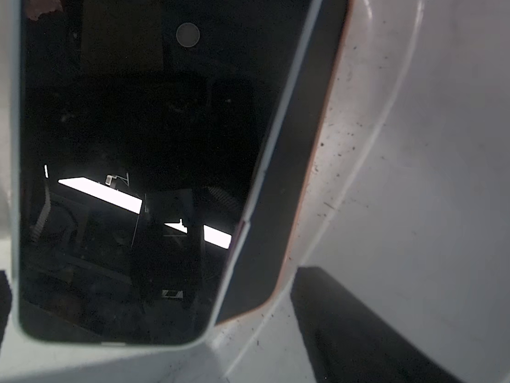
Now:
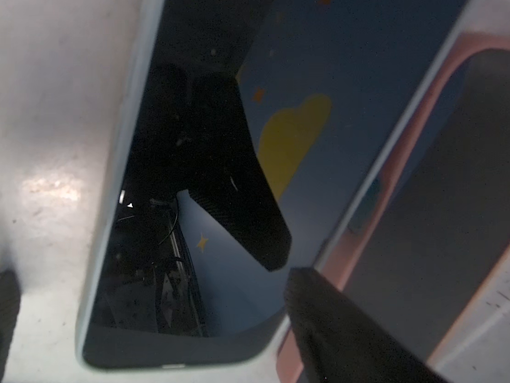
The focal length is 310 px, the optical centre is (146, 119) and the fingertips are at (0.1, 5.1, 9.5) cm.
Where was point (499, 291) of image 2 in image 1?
[325, 201]
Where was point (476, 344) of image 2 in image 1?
[315, 253]
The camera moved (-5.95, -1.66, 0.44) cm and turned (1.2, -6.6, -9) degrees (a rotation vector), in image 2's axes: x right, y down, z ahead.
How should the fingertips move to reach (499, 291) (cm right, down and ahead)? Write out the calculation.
Same point in image 1: (325, 201)
Lens distortion: small
With the camera's turn undone = (325, 201) rotated by (-1.2, 6.6, 9) degrees = (360, 247)
Parallax in x = 360 − 499 = -139 px
Pixels from centre = 360 − 146 = 214 px
Depth = (focal length × move right − pixels from centre × move ahead) ÷ parallax = (310 × (-5.95) − 214 × 0.44) ÷ (-139) = (-1844.5 − 94.16) ÷ (-139) = -1938.66 ÷ (-139) = 13.9 cm
Right of the camera ≈ 15.9 cm
Down from the camera ≈ 7.2 cm
From the fingertips = (right, down, depth) − fingertips = (15.9, 7.2, 13.9) − (0.1, 5.1, 9.5) = (15.8, 2.1, 4.4) cm
If I closed now, would that point be between the fingertips? no
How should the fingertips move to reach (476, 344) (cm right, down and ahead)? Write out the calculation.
Same point in image 1: (315, 253)
Lens distortion: small
With the camera's turn undone = (315, 253) rotated by (-1.2, 6.6, 9) degrees = (340, 300)
Parallax in x = 340 − 476 = -136 px
Pixels from centre = 340 − 146 = 194 px
Depth = (focal length × move right − pixels from centre × move ahead) ÷ parallax = (310 × (-5.95) − 194 × 0.44) ÷ (-136) = (-1844.5 − 85.36) ÷ (-136) = -1929.86 ÷ (-136) = 14.2 cm
Right of the camera ≈ 15.1 cm
Down from the camera ≈ 9.6 cm
From the fingertips = (right, down, depth) − fingertips = (15.1, 9.6, 14.2) − (0.1, 5.1, 9.5) = (15.0, 4.5, 4.7) cm
If I closed now, would that point be between the fingertips? no
